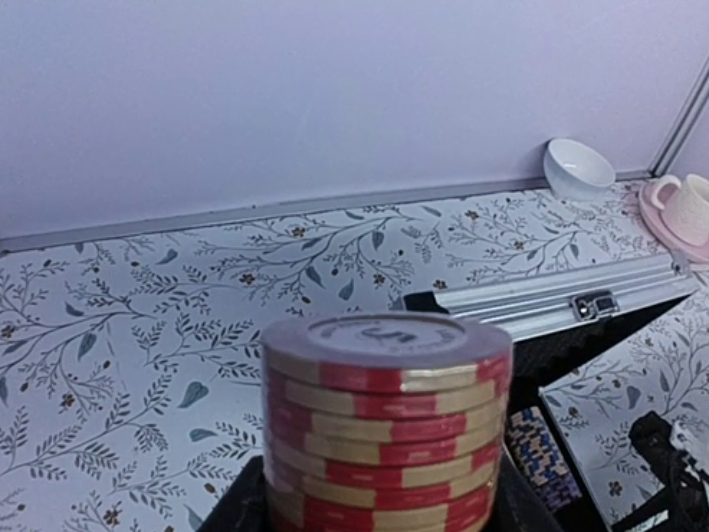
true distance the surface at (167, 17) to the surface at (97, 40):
0.071m
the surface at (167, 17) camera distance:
0.391m
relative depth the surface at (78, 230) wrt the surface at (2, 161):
0.087m
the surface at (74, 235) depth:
0.506m
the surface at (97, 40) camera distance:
0.380m
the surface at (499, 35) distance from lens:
0.532m
